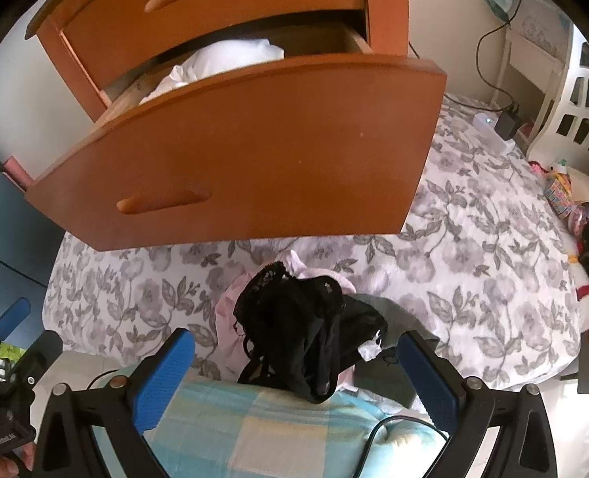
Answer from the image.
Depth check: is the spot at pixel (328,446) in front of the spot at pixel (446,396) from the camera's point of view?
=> no
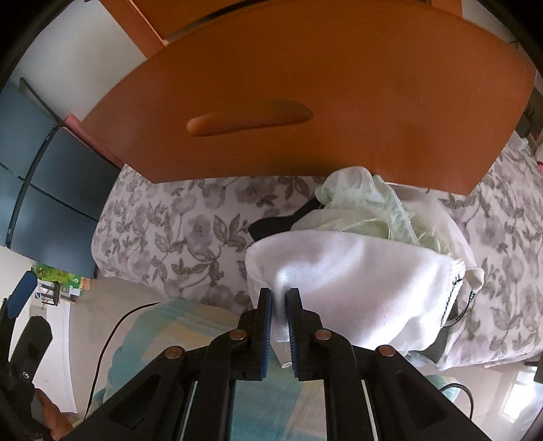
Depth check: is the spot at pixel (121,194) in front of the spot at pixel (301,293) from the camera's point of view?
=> no
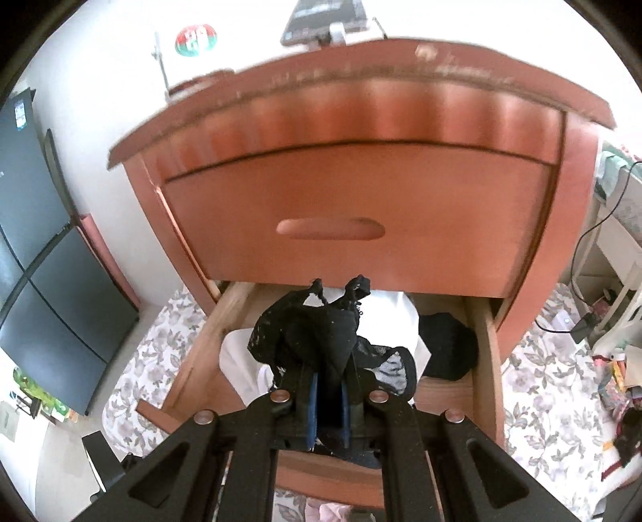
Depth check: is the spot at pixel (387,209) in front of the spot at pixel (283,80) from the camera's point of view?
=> no
